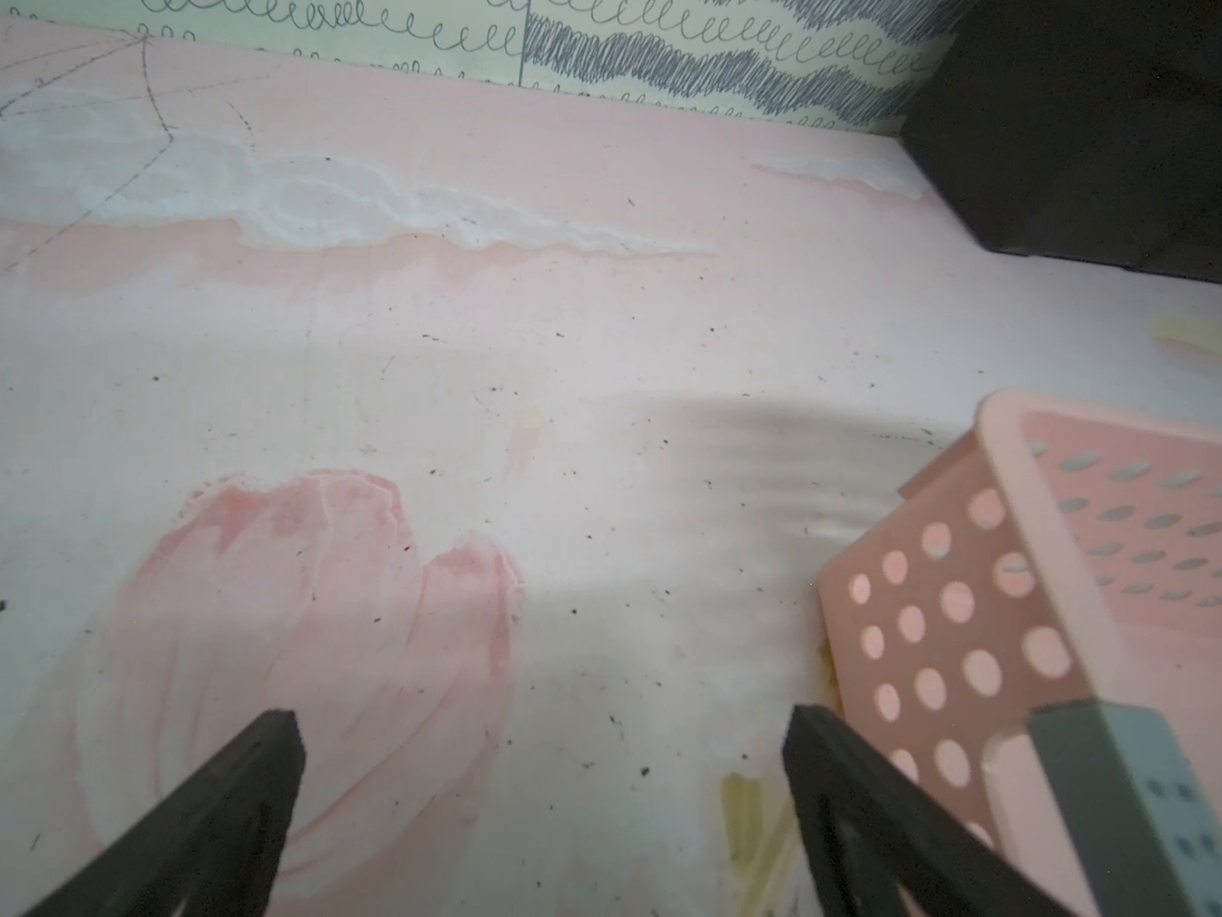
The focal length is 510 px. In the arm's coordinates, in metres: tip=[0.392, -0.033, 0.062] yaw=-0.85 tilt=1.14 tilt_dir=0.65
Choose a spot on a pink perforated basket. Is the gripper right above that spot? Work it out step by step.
Pink perforated basket: pixel (1074, 565)
Where the gripper would land: (519, 776)
Error right in the picture ≈ 0.089 m
Error up in the picture ≈ 0.021 m
Picture right, in the arm's axes = (cos(yaw), sin(yaw)) = (cos(-0.85), sin(-0.85)) = (0.660, -0.751)
Picture up, in the arm's axes = (-sin(yaw), cos(yaw)) = (0.751, 0.660)
Move = error right × picture right + error up × picture up = 0.089 × (0.660, -0.751) + 0.021 × (0.751, 0.660) = (0.075, -0.053) m
Target = tip + move = (0.392, -0.033) + (0.075, -0.053) = (0.467, -0.086) m
Length of the move = √(0.075² + (-0.053)²) = 0.092 m
Lined up (within 0.02 m)? 0.092 ≥ 0.02, so no
